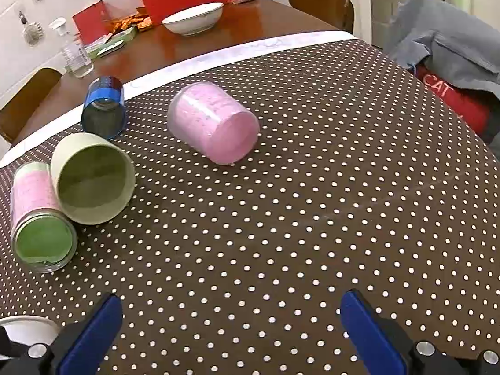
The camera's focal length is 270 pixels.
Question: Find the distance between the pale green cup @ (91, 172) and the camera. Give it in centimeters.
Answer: 28.0 cm

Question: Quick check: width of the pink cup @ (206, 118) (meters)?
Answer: 0.058 m

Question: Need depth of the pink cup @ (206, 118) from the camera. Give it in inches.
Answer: 8.7 in

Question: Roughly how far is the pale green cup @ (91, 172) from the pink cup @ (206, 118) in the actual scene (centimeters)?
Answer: 15.4 cm

